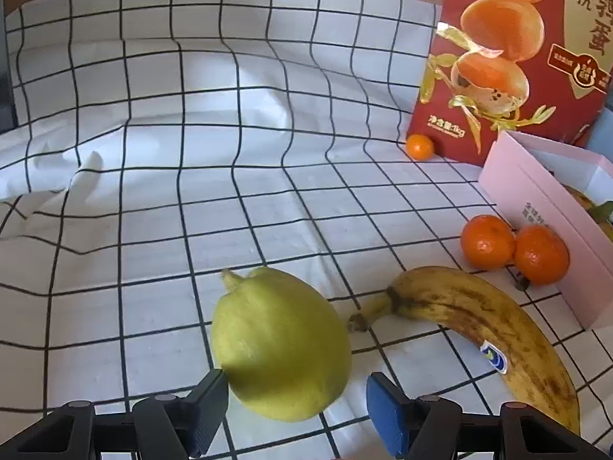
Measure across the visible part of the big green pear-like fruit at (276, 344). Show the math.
Physical size ≈ 5.5 cm
Edge pixels: (211, 331), (351, 360)
Size in the image = √((351 − 211)² + (360 − 331)²) = 143 px
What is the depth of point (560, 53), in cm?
28.4
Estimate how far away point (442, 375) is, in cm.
21.1
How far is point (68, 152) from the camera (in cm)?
26.9
